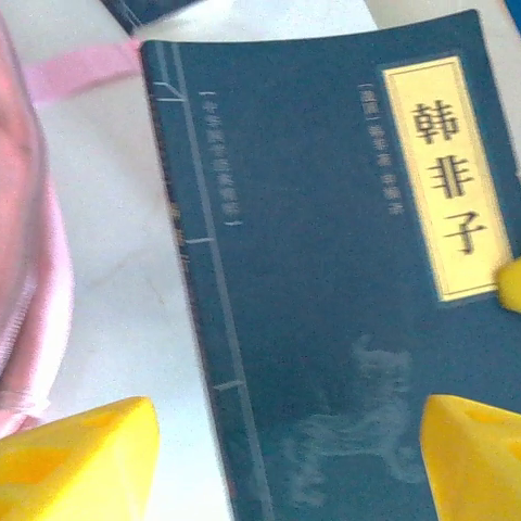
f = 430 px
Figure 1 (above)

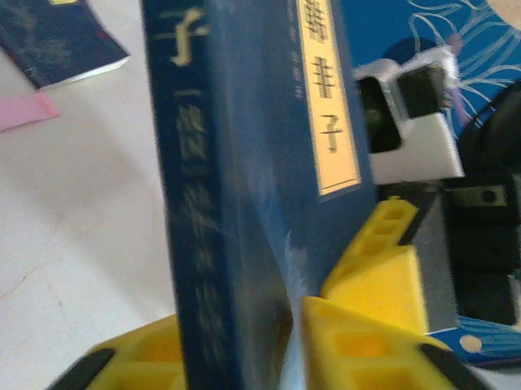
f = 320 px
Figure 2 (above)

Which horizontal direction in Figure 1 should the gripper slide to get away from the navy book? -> left
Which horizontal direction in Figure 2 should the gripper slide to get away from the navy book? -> right
